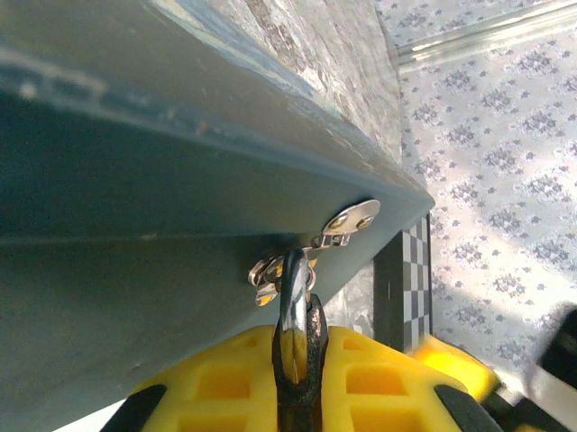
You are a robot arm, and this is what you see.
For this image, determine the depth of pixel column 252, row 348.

7.8 centimeters

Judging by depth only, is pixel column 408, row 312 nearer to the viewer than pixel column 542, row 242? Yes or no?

yes

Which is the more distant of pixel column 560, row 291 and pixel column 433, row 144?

pixel column 433, row 144

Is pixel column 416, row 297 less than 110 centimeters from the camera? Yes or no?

yes

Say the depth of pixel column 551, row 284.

58.8 centimeters

